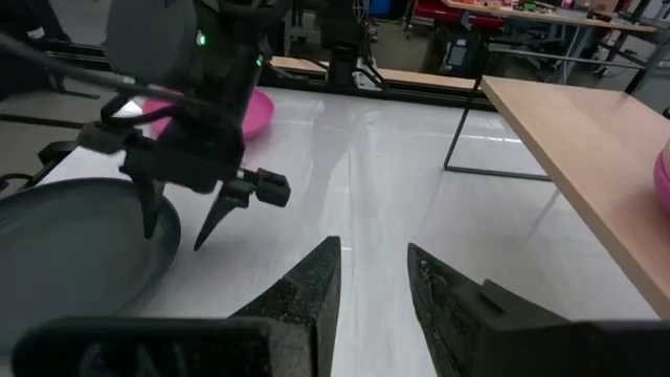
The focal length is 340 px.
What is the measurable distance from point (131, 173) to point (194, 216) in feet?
0.341

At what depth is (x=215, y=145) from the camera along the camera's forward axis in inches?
10.23

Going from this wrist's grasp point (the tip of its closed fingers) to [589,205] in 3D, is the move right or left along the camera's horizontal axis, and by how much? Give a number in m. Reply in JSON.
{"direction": "right", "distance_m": 0.168}

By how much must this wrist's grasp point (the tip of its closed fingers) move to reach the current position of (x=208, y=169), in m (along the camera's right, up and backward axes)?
(-0.108, 0.034, -0.150)

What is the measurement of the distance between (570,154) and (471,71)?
273.3 centimetres

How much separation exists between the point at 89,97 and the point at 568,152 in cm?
258.8

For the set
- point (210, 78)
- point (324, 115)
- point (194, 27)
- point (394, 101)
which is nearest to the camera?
point (194, 27)

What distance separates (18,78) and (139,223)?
2518mm

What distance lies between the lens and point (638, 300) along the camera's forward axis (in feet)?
1.200

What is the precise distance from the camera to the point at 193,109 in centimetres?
25.3

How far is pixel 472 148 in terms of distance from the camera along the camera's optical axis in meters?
0.566

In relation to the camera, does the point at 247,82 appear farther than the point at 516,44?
No

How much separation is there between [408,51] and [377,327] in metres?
3.479

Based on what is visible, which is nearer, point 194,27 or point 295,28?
point 194,27

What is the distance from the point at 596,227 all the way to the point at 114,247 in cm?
41.2

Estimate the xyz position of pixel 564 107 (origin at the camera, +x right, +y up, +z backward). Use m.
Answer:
(0.253, 0.092, -0.372)

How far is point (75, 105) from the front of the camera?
2034 millimetres

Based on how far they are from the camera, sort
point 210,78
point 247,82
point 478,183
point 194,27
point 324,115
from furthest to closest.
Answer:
point 324,115, point 478,183, point 247,82, point 210,78, point 194,27

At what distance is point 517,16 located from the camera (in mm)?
2512

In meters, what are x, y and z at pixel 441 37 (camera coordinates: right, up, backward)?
(0.846, 1.231, -2.716)

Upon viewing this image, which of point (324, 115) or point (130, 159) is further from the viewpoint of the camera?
point (324, 115)

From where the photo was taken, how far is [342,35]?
24.10 inches

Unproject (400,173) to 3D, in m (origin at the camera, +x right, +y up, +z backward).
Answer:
(0.093, 0.024, -0.490)

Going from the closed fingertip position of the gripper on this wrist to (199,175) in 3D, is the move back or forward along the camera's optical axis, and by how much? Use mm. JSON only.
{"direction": "forward", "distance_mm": 152}

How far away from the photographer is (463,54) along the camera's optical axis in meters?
2.609

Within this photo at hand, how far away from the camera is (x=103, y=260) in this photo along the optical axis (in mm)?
321

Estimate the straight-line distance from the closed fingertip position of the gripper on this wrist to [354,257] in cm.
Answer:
26.2
